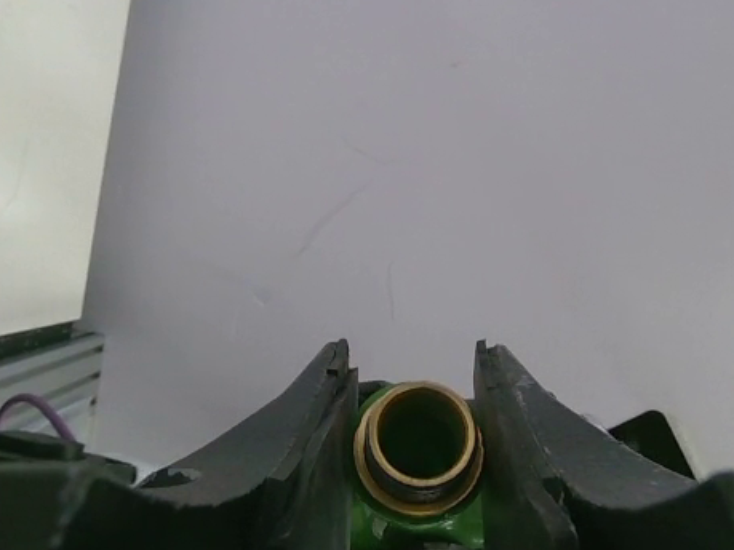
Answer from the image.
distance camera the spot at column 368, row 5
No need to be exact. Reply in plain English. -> Approximately 0.67 m.
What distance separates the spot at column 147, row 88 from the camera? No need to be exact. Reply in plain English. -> It's about 0.69 m away.
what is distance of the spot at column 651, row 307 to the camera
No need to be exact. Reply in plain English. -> Maybe 0.68 m.
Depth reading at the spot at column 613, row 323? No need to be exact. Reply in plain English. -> 0.68 m, roughly.
